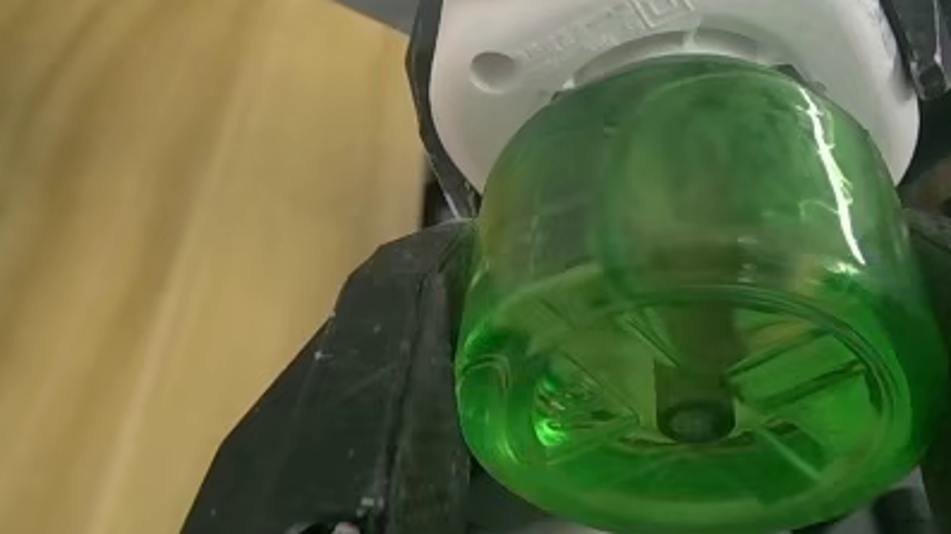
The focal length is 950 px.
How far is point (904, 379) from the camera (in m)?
0.078
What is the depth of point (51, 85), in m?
0.411
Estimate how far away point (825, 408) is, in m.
0.082
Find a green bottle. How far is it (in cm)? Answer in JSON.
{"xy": [703, 355], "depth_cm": 7.8}
